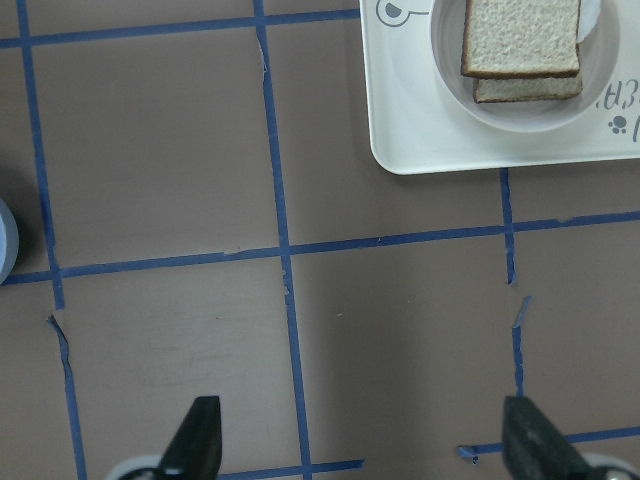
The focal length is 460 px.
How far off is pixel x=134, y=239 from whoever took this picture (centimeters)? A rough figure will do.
48

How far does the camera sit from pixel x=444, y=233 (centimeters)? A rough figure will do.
49

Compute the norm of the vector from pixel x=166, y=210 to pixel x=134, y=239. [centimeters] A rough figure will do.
5

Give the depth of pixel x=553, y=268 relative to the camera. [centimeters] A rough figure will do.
50

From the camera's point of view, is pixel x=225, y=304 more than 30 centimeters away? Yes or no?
yes

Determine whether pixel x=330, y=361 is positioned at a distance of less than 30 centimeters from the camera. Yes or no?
no

